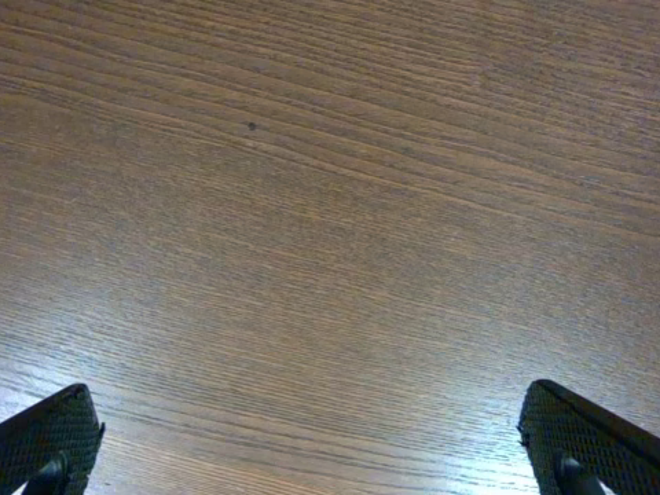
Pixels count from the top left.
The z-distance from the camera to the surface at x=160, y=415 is 250 millimetres.
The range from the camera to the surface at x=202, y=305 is 235 millimetres.
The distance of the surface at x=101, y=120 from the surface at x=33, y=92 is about 37 millimetres.
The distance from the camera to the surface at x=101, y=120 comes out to 218 millimetres.
